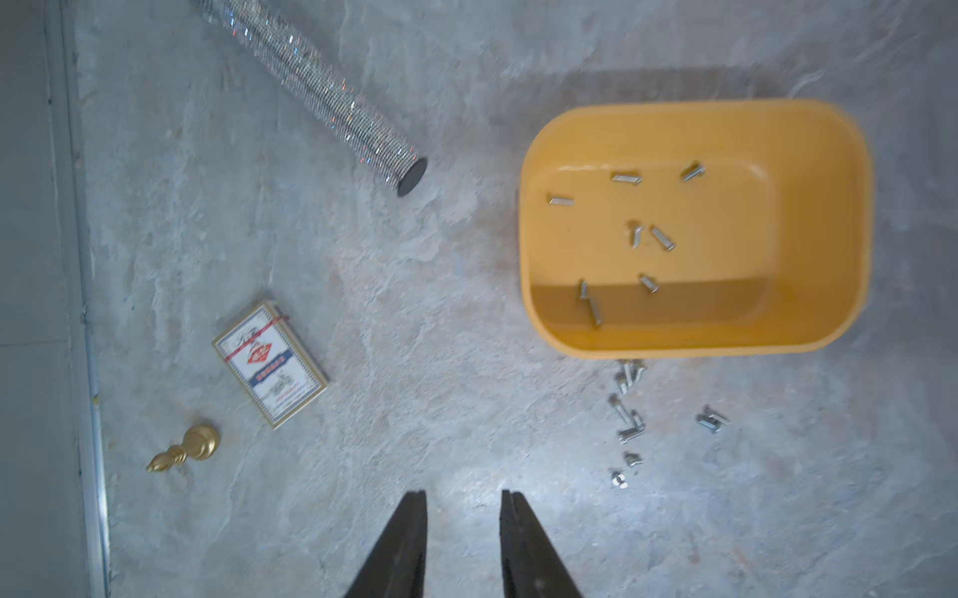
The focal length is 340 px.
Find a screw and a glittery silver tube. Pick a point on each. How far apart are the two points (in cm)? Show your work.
Screw: at (696, 169), depth ≈ 27.9 cm
Glittery silver tube: at (264, 32), depth ≈ 24.7 cm
Difference in the image plane ≈ 35.0 cm
Depth difference = 27.9 − 24.7 = 3.2 cm
Straight-line distance = √(difference in the image plane² + depth difference²) = √(35.0² + 3.2²) = 35.1 cm
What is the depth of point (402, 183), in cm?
26.1
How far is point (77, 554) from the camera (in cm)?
30.5
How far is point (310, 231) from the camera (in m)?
0.29
